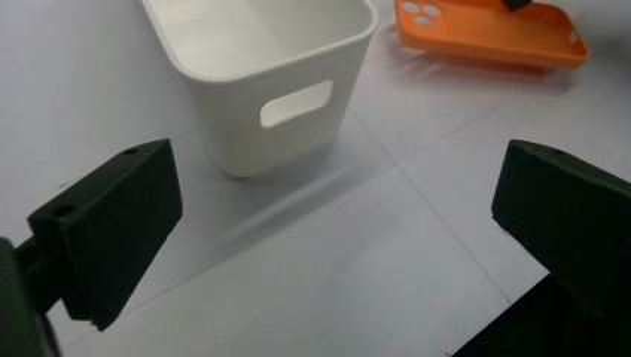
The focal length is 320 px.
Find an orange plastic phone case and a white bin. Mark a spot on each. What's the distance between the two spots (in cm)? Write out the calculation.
Orange plastic phone case: at (468, 27), depth ≈ 28.4 cm
White bin: at (265, 55), depth ≈ 26.4 cm
Difference across the image ≈ 17.9 cm
Depth difference = 28.4 - 26.4 = 2.0 cm
Straight-line distance = √(difference across the image² + depth difference²) = √(17.9² + 2.0²) = 18.0 cm
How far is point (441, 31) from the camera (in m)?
0.279
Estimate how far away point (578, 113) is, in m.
0.261
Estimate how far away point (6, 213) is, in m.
0.189
